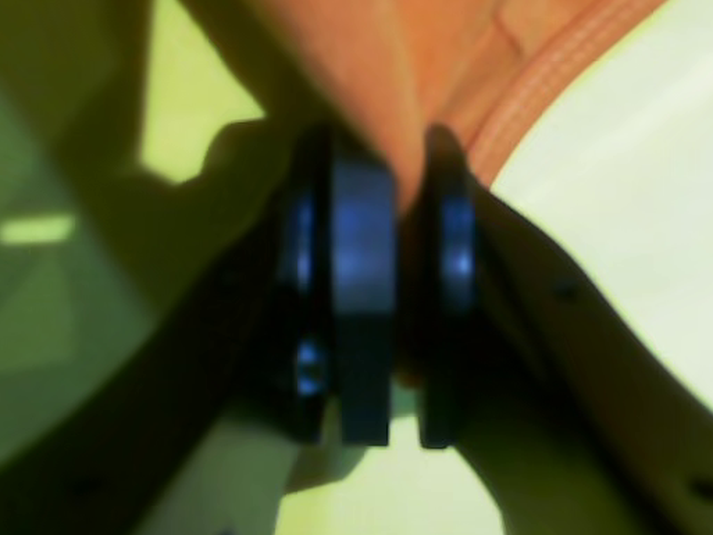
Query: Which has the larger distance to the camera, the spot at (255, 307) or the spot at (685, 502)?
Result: Looks like the spot at (255, 307).
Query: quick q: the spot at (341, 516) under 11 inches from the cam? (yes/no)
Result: yes
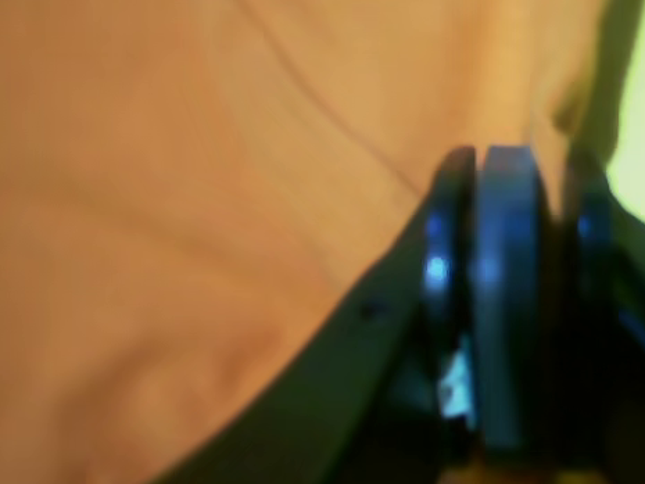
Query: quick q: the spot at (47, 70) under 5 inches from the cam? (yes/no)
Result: no
